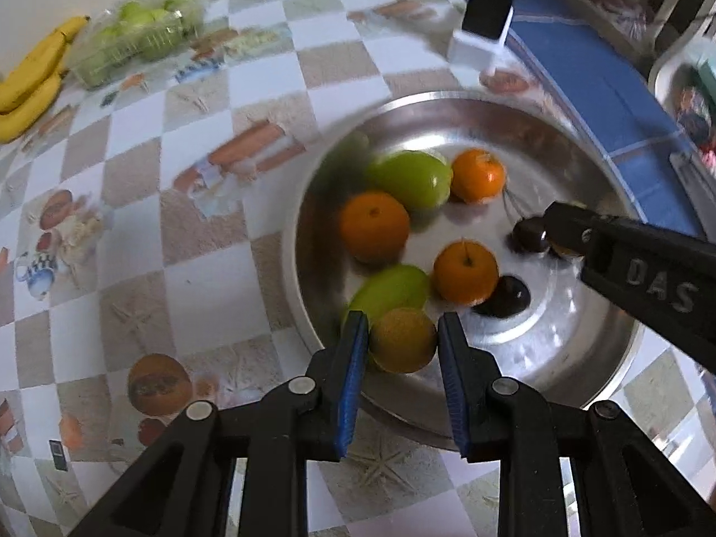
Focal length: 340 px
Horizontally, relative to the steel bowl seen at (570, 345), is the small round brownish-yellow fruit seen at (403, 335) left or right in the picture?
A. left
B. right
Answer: A
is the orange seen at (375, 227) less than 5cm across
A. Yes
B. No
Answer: A
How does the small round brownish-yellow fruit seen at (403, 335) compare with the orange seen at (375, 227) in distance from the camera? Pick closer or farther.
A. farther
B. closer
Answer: B
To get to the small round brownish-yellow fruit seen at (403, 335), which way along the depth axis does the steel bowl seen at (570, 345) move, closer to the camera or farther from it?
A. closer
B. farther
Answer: A
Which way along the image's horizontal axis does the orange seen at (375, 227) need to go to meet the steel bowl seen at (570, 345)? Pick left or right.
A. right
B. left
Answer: A
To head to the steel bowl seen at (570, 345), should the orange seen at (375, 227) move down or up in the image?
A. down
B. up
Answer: A
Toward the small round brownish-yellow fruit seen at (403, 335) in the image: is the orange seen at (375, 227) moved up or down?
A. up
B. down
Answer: B
